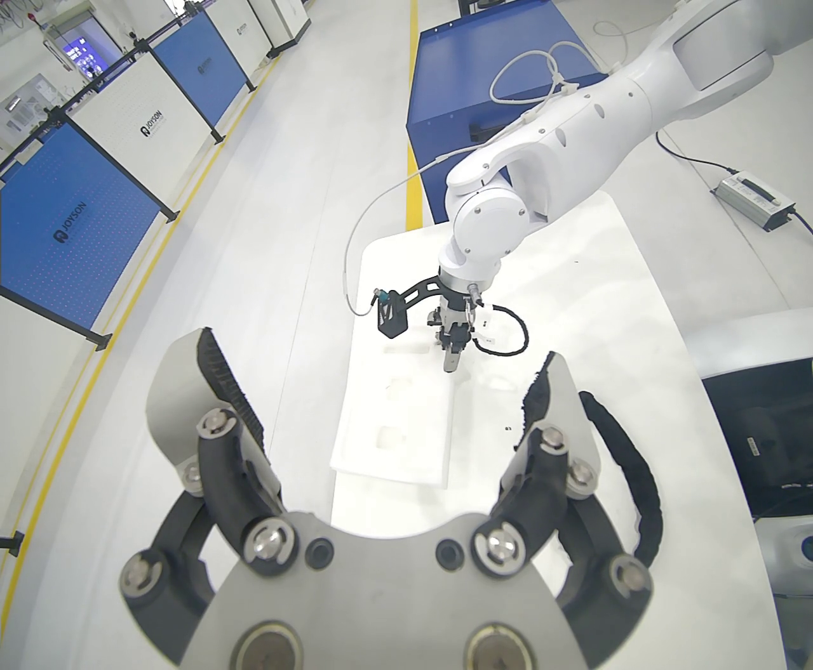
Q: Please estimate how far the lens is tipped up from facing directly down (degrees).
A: approx. 35 degrees
